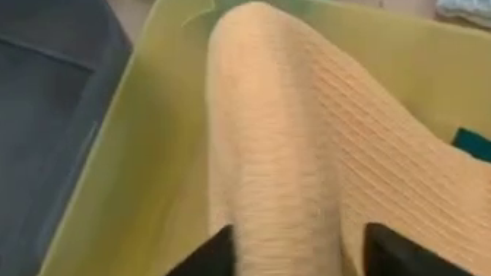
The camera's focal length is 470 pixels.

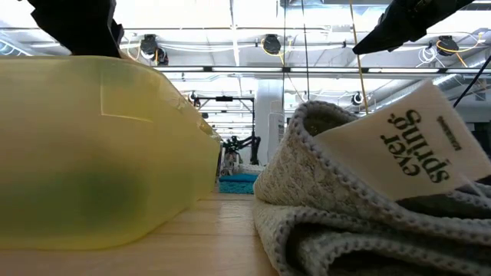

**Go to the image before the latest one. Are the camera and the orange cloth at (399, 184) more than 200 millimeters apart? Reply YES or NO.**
NO.

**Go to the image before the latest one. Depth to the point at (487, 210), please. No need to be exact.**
Approx. 179 millimeters.

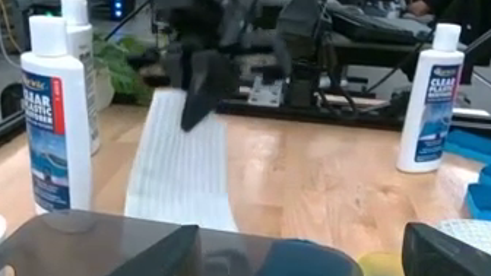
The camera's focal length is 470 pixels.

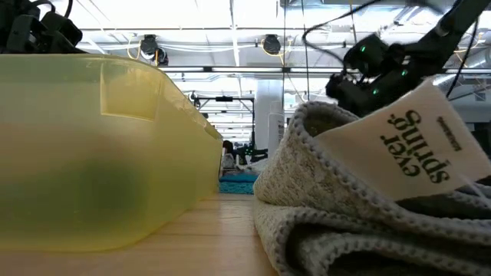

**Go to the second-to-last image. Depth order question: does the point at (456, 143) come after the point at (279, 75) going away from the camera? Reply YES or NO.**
YES.

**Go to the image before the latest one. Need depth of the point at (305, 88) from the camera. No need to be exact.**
Approx. 754 millimeters.

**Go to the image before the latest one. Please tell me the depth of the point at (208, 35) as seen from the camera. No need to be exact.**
Approx. 481 millimeters.

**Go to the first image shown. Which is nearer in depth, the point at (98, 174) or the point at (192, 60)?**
The point at (98, 174).

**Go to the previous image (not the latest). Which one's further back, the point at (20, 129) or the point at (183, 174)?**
The point at (20, 129).

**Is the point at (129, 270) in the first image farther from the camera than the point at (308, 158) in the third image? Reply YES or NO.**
NO.

